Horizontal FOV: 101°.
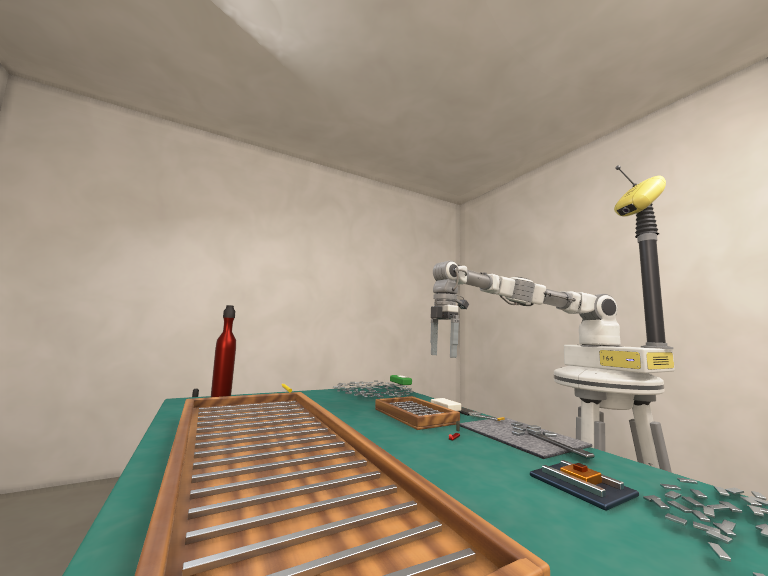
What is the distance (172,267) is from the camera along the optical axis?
2337 millimetres

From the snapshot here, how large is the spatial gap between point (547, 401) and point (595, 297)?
1.800m

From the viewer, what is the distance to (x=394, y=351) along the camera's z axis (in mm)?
3175

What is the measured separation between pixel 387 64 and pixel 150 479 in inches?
84.41

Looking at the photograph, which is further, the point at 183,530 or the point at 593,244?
the point at 593,244

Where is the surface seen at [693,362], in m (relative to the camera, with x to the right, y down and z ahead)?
(1.833, 0.441, 1.871)

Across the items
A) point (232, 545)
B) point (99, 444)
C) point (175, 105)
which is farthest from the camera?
point (175, 105)

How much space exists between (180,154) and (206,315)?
1261 millimetres

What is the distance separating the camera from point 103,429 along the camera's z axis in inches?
81.00

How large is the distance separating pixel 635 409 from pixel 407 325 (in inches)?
88.44

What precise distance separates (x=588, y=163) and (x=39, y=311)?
3.992 metres

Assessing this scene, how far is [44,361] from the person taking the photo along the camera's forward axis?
1959 mm

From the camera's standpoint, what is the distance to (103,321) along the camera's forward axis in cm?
211.5

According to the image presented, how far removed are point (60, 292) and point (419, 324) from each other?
281.4 cm

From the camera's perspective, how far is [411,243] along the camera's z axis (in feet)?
11.220

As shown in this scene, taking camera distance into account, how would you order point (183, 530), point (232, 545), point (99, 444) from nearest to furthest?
point (232, 545) < point (183, 530) < point (99, 444)

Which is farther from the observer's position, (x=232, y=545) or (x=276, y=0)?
(x=276, y=0)

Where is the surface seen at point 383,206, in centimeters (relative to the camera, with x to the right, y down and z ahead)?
(-0.5, -85.0, 329.6)

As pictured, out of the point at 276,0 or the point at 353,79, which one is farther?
the point at 353,79

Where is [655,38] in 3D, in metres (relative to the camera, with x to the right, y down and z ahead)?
(1.412, -1.297, 1.642)

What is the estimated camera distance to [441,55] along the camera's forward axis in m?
1.784

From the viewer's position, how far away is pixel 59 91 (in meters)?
2.131

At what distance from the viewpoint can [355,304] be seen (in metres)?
3.022
